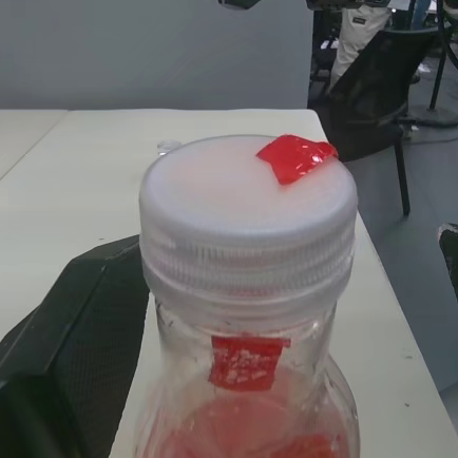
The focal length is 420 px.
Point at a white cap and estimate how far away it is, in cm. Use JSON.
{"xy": [244, 249], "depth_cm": 5.9}
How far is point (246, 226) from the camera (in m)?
0.059
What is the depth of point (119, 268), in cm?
7.5
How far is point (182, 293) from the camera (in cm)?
6.4
